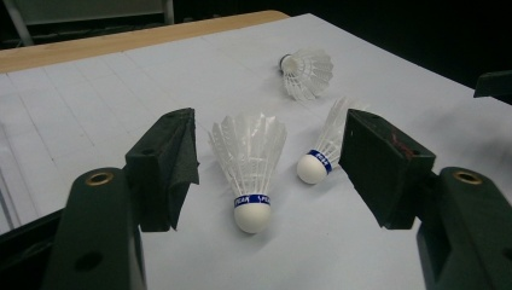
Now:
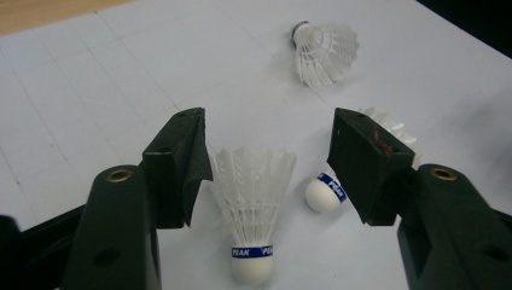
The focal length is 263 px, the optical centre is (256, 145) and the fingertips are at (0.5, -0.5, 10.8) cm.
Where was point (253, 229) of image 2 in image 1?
[252, 183]
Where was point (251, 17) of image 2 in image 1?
[246, 56]
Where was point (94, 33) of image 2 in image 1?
[120, 64]
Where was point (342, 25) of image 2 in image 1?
[318, 51]
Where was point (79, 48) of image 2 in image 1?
[107, 73]
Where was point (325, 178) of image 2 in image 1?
[313, 152]
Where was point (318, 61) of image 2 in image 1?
[302, 83]
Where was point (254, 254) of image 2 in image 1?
[253, 200]
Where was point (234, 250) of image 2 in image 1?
[237, 200]
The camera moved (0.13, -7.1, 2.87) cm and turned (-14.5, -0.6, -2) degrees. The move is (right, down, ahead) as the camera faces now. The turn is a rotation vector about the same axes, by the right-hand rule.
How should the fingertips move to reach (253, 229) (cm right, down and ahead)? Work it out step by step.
In image 1: (252, 183)
Lens distortion: small
With the camera's turn undone = (252, 183) rotated by (14.5, 0.6, 2) degrees = (255, 116)
Parallax in y = 116 - 229 = -113 px
Pixels from centre = 116 - 145 = -29 px
Depth = (focal length × move down - pixels from centre × move ahead) / parallax = (263 × (-7.1) - (-29) × 2.87) / (-113) = (-1867.3 - (-83.23)) / (-113) = -1784.07 / (-113) = 15.8 cm
Right of the camera = (x - centre x) × depth / focal length = (253 - 256) × 15.8 / 263 = -0.2 cm
Down from the camera = (y - centre y) × depth / focal length = (229 - 145) × 15.8 / 263 = 5.0 cm
Offset = (right, down, depth) - fingertips = (-0.2, 5.0, 15.8) - (0.5, -0.5, 10.8) = (-0.7, 5.5, 5.0) cm
Between the fingers? no
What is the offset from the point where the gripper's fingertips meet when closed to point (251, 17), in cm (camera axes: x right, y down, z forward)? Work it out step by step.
In image 1: (246, 56)
Lens distortion: small
With the camera's turn undone = (246, 56) rotated by (14.5, 0.6, 2) degrees = (252, -27)
Parallax in y = -27 - 17 = -44 px
Pixels from centre = -27 - 145 = -172 px
Depth = (focal length × move down - pixels from centre × move ahead) / parallax = (263 × (-7.1) - (-172) × 2.87) / (-44) = (-1867.3 - (-493.64)) / (-44) = -1373.66 / (-44) = 31.2 cm
Right of the camera = (x - centre x) × depth / focal length = (251 - 256) × 31.2 / 263 = -0.6 cm
Down from the camera = (y - centre y) × depth / focal length = (17 - 145) × 31.2 / 263 = -15.2 cm
Offset = (right, down, depth) - fingertips = (-0.6, -15.2, 31.2) - (0.5, -0.5, 10.8) = (-1.1, -14.7, 20.4) cm
Between the fingers? no
